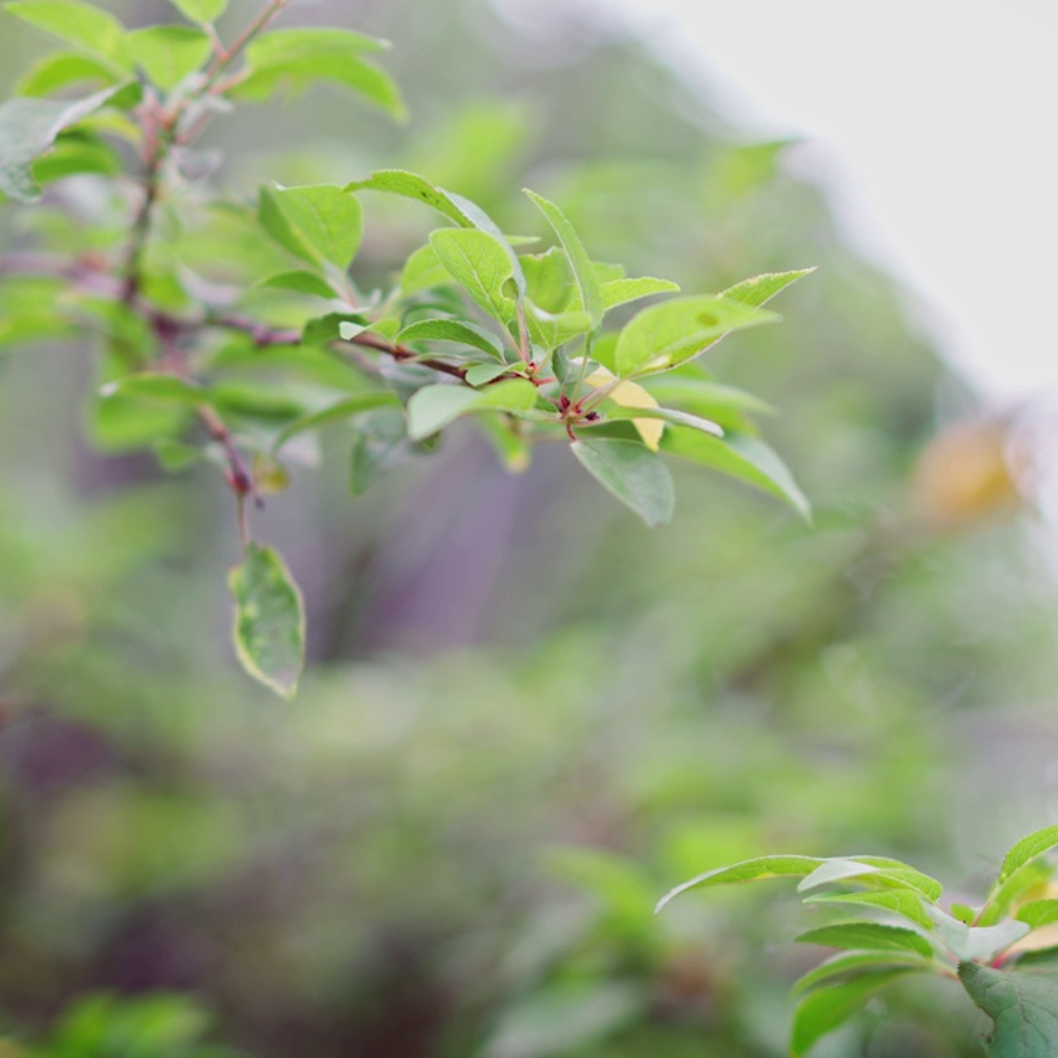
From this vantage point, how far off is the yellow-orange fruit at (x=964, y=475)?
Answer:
The camera is 30.8 cm from the yellow-orange fruit at (x=964, y=475).
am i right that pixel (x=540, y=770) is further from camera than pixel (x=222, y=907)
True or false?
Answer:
False.
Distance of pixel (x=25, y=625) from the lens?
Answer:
Somewhere near 34.5 cm.
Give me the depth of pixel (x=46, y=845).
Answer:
Roughly 42.9 cm from the viewpoint.
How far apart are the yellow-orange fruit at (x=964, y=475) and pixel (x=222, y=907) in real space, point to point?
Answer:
Somewhere around 31.8 cm.
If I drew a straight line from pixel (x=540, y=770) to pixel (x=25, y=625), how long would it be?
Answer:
That's roughly 14.9 cm.
